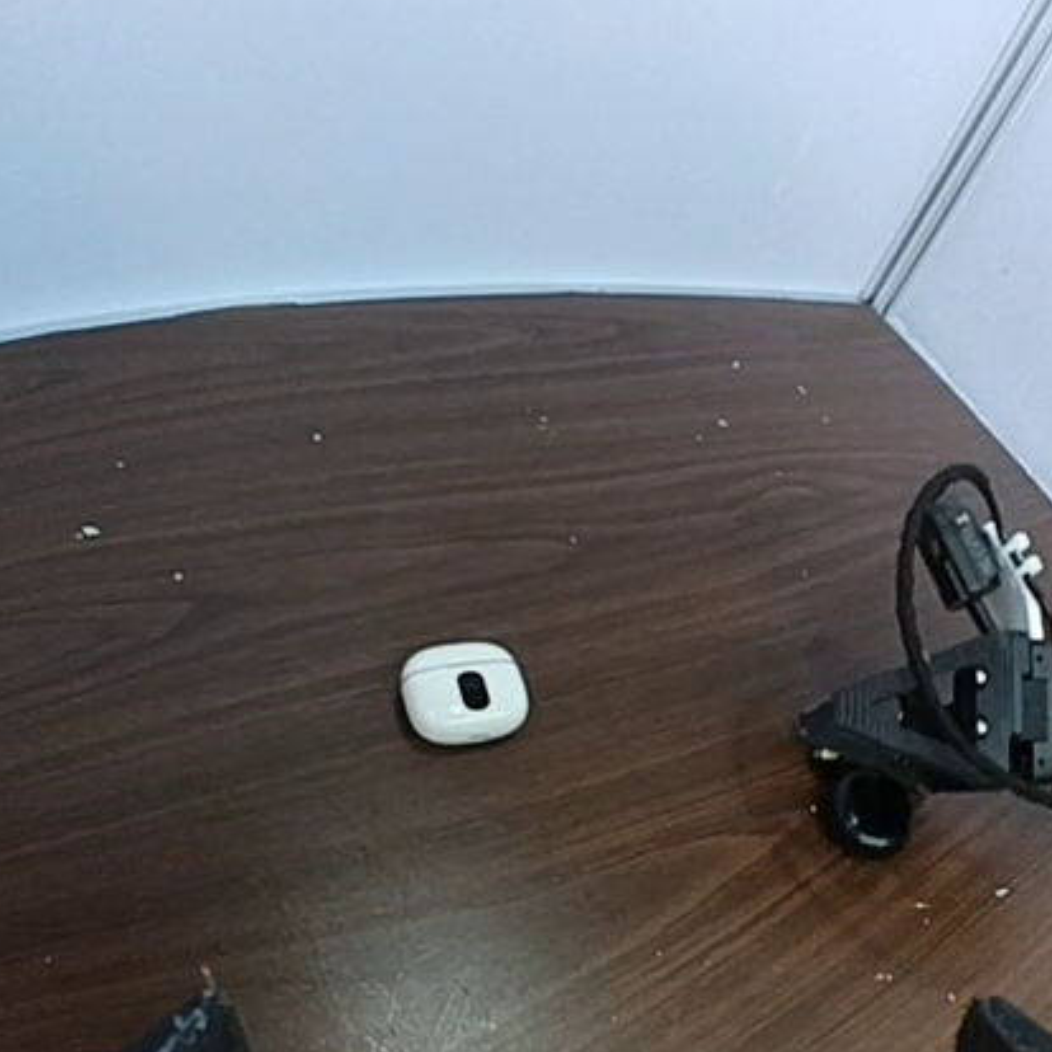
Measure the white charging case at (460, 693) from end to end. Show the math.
Physical span ≈ 5.3 cm
Edge pixels: (404, 705), (523, 681)
Span in pixels = √((523 − 404)² + (705 − 681)²) = 121 px
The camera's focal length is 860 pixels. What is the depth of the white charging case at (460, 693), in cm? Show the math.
Distance = focal length × physical span ÷ span in pixels = 860 × 5.3 ÷ 121 = 37.7 cm
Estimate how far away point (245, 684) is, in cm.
35.1
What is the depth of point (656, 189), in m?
0.623
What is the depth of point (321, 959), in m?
0.292
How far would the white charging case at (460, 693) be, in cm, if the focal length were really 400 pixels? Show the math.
Distance = focal length × physical span ÷ span in pixels = 400 × 5.3 ÷ 121 = 17.5 cm
